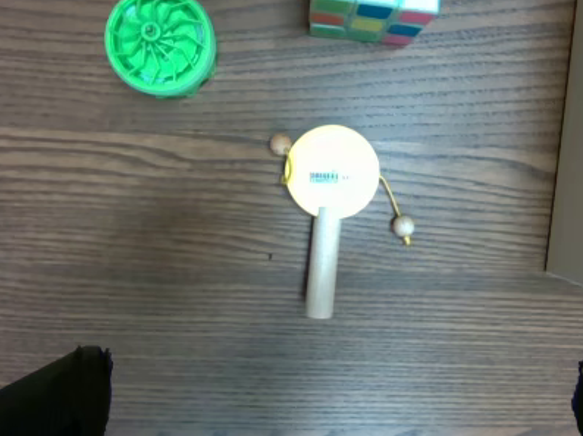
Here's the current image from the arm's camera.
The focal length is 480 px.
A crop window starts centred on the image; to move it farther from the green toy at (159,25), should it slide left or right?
right

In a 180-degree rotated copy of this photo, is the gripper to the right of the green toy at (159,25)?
no

